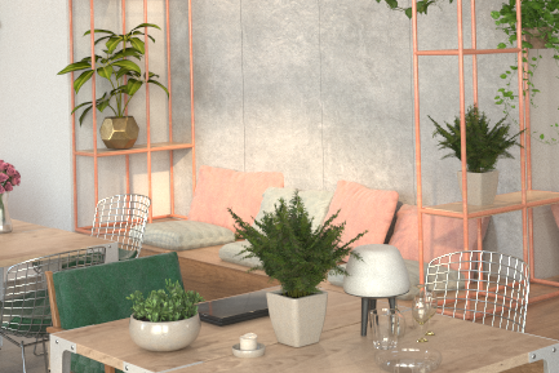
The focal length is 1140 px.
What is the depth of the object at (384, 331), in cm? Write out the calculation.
Opposite edges: (385, 308), (385, 350)
Real size ≈ 14.4 cm
Size in pixels = 350 - 308 = 42 px
Distance from the camera = focal length · real size / size in pixels = 1140 · 14.4 / 42 = 390.9 cm
